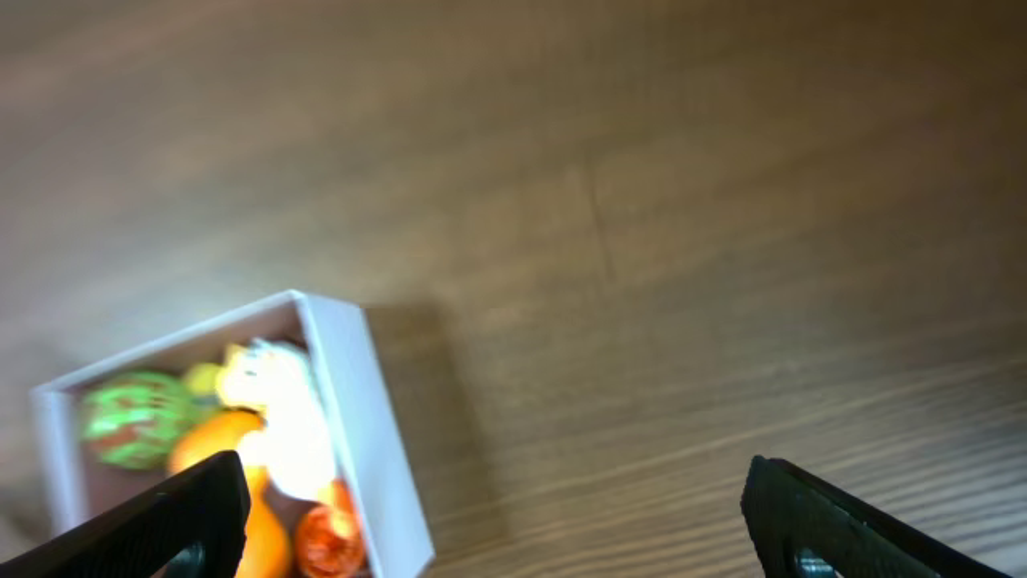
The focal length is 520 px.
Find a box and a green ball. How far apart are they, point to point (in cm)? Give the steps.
Box: pixel (315, 313), depth ~ 32.7 cm
Green ball: pixel (137, 408), depth ~ 33.3 cm
Gap across the image ~ 13.3 cm
Depth gap = 33.3 - 32.7 = 0.6 cm
Straight-line distance = sqrt(gap across the image**2 + depth gap**2) = sqrt(13.3**2 + 0.6**2) = 13.3 cm
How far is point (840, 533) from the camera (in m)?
0.07
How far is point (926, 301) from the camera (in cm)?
35.0
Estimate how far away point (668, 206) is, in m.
0.39
